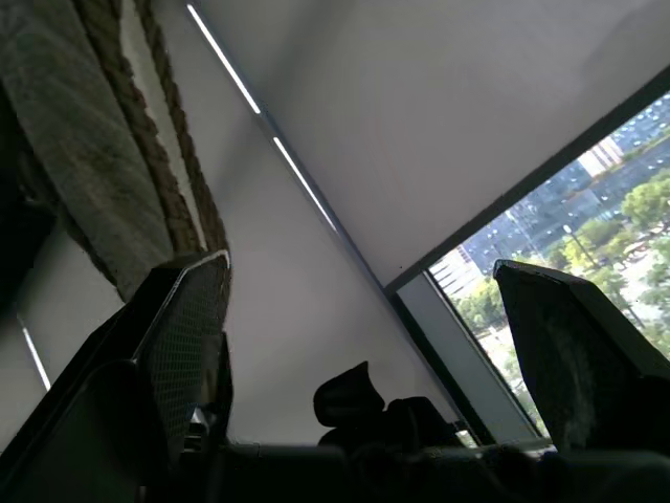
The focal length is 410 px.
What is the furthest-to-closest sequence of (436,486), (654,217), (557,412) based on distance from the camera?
(654,217)
(557,412)
(436,486)

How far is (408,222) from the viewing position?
110.7 centimetres

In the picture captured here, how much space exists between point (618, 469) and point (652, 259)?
107.8 centimetres

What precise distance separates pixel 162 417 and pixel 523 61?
41.17 inches

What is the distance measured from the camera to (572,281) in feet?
0.261

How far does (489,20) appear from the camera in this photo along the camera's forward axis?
923mm

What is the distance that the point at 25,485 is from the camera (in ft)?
0.169

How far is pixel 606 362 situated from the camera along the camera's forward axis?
6.6 centimetres

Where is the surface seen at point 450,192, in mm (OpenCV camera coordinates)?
(299, -145, 1031)

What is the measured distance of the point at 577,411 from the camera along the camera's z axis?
73 millimetres

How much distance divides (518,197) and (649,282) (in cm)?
33.7

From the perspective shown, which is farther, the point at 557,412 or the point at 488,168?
the point at 488,168

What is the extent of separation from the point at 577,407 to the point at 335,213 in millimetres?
1150

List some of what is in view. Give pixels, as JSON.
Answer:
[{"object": "tan shoe", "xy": [73, 146]}]

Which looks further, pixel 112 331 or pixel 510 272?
pixel 510 272

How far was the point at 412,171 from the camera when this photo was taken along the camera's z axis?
1072 mm

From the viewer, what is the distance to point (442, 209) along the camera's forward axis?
1050 mm

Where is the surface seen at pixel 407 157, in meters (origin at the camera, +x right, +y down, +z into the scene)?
(0.198, -0.241, 1.072)
